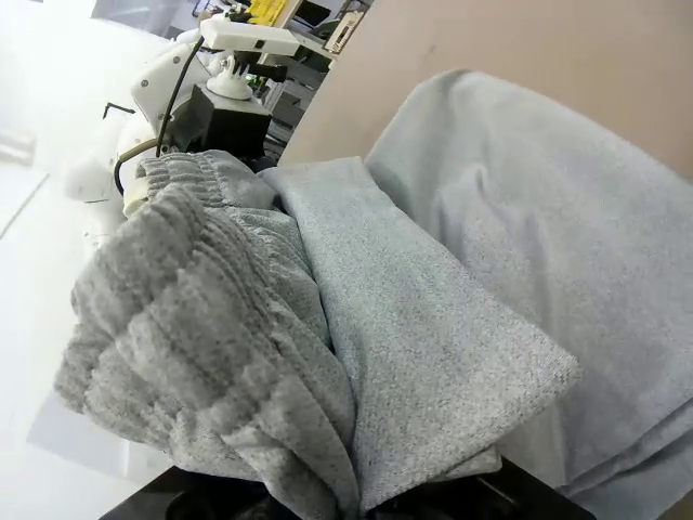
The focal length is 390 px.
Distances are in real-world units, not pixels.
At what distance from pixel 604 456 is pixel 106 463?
0.993m

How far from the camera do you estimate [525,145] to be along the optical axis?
231mm

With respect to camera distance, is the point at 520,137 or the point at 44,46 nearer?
the point at 520,137

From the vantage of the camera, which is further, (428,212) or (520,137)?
(428,212)

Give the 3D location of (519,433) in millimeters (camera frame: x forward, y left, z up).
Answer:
(178, -89, -85)

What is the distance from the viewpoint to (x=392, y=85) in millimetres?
420

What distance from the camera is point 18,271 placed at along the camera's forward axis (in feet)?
7.414

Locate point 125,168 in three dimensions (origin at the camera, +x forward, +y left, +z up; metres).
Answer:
(0.312, 0.203, 0.092)

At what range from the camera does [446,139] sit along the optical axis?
1.003 ft

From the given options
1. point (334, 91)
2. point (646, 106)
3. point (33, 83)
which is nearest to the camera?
point (646, 106)

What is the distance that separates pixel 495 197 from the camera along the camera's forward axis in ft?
0.797

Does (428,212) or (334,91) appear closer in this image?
(428,212)

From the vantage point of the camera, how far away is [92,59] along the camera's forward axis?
2.959 m

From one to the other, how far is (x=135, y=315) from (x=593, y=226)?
0.665ft

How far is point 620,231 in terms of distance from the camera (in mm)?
161

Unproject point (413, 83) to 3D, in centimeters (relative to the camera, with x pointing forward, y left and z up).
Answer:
(38.0, -7.0, 19.6)

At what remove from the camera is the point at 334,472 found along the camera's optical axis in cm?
7.8

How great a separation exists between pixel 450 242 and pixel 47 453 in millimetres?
978

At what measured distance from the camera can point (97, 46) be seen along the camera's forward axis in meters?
2.929

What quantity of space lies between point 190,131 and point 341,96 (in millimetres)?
318

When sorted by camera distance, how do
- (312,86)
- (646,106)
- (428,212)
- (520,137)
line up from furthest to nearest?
(312,86), (428,212), (520,137), (646,106)

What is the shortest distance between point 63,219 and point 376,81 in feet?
11.980

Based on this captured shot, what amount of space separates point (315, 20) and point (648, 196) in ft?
13.485
